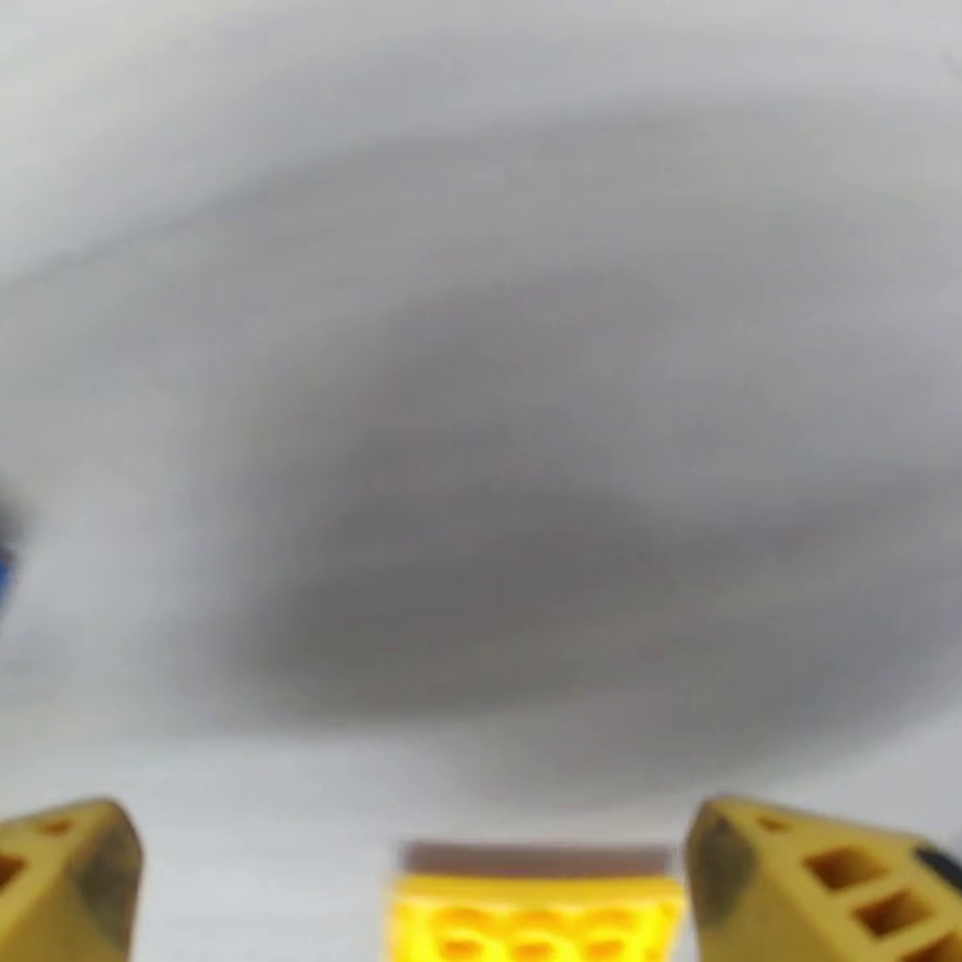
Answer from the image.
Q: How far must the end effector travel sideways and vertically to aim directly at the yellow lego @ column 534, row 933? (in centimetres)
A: Jog 2.2 centimetres to the right and 5.2 centimetres down.
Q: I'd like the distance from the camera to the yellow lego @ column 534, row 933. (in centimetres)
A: It's 12.3 centimetres away.
